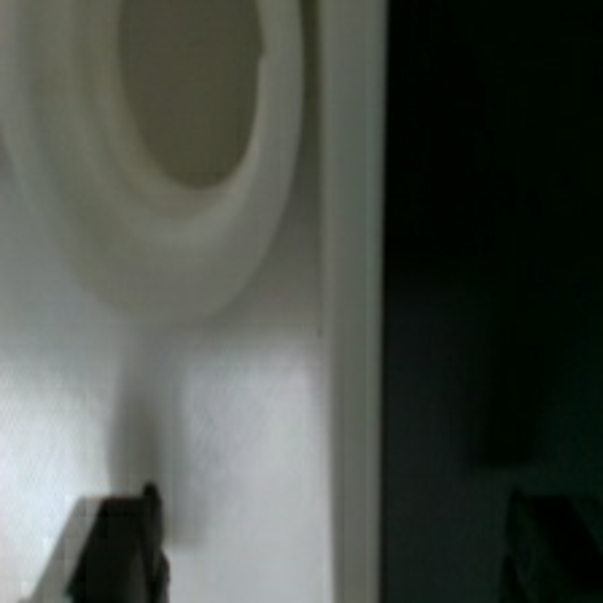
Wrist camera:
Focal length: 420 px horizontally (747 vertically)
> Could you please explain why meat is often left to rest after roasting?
Resting lets the juices settle back through the meat, so it stays moister when it is cut.
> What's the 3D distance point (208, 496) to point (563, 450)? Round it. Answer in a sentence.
The distance separating point (208, 496) and point (563, 450) is roughly 0.08 metres.
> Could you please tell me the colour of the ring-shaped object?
The ring-shaped object is off-white.
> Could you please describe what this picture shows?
It is a blurry close-up of a pale surface with a thick rounded ring on it, beside a raised straight edge and a very dark area, with dark gripper fingers at the bottom.
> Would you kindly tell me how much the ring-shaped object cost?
I can't tell its price from the photo.
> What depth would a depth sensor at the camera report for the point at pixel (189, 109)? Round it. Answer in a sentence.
From the lens, the point at pixel (189, 109) is about 0.08 metres away.
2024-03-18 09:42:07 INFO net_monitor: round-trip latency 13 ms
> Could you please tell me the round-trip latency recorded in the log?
The recorded round-trip latency is 13 ms.
